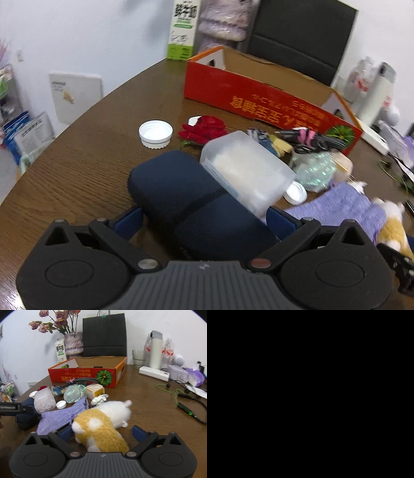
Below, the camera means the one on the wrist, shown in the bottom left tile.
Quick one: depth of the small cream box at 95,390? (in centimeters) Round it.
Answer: 26
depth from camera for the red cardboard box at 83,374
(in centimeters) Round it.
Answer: 33
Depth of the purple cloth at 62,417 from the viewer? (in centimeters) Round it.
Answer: 21
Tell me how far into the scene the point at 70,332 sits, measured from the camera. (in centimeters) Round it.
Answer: 45
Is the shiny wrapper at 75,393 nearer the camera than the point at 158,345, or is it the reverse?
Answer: shiny wrapper at 75,393
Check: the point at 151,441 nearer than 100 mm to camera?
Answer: yep
